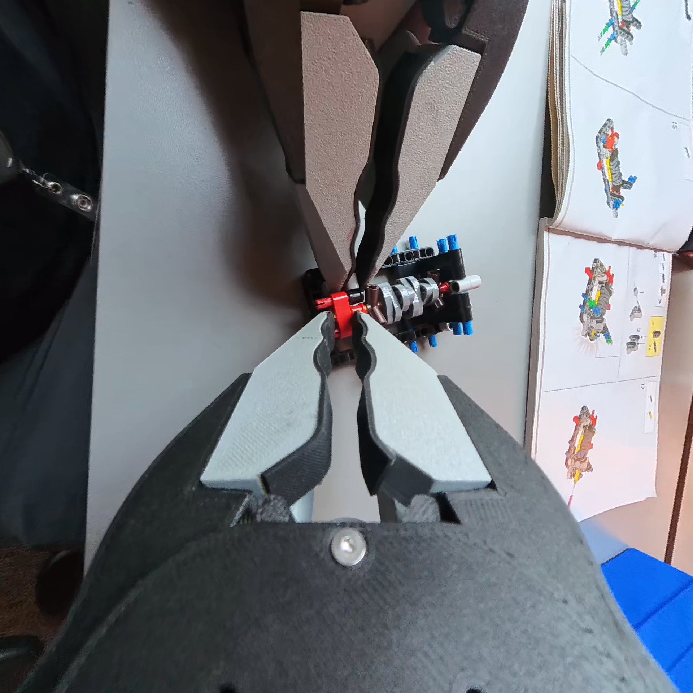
(1) Can you tell me which is farther away, the spot at (x=628, y=314) or the spot at (x=161, y=24)? Reply in plain English.
Solution: The spot at (x=628, y=314) is the farther one.
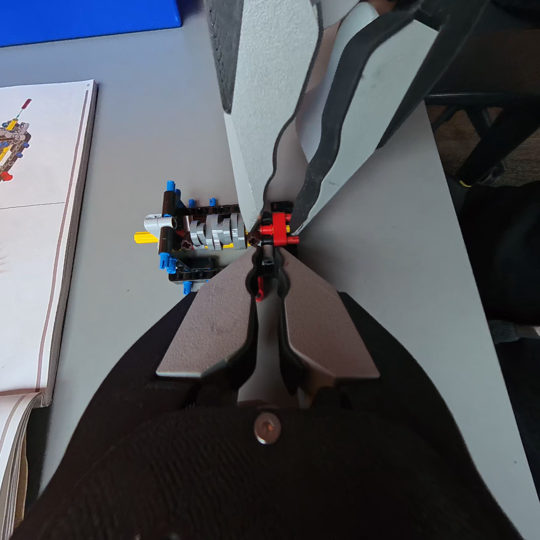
(2) Can you tell me which is farther away, the spot at (x=165, y=330) or the spot at (x=2, y=299)? Reply in plain English.
Solution: The spot at (x=2, y=299) is the farther one.
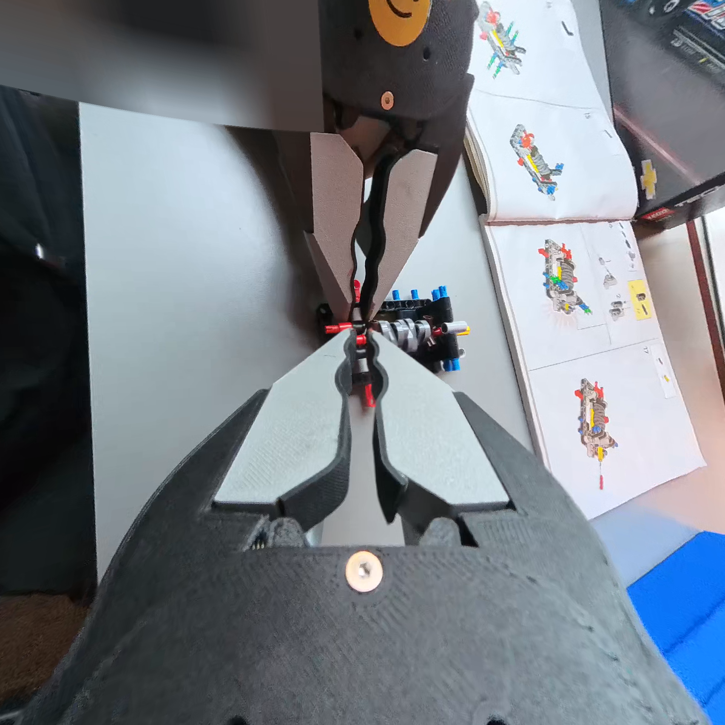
(3) Can you tell me which is farther away, the spot at (x=366, y=13) or the spot at (x=392, y=195)? Reply in plain English.
Solution: The spot at (x=392, y=195) is the farther one.
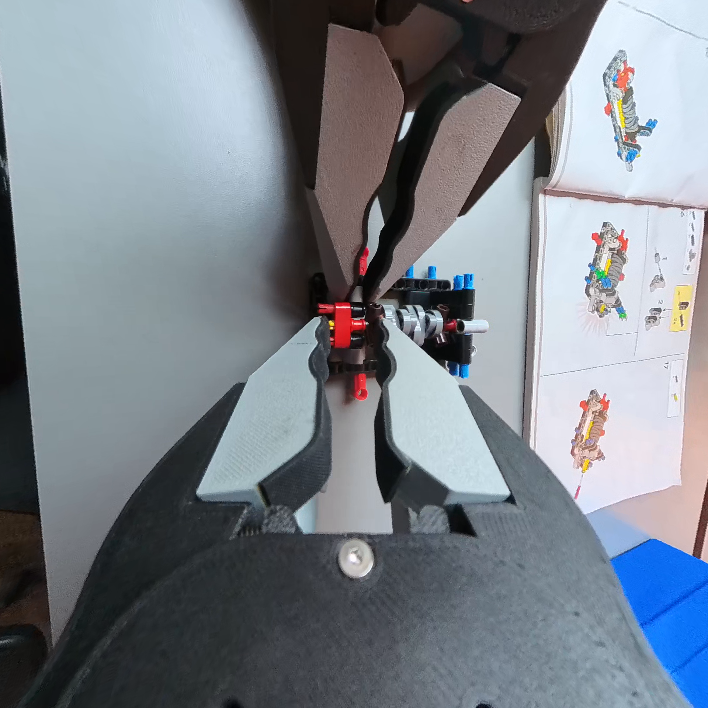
(4) Can you tell me which is farther away, the spot at (x=138, y=91) or the spot at (x=231, y=436)? Reply in plain English.
Solution: The spot at (x=138, y=91) is the farther one.
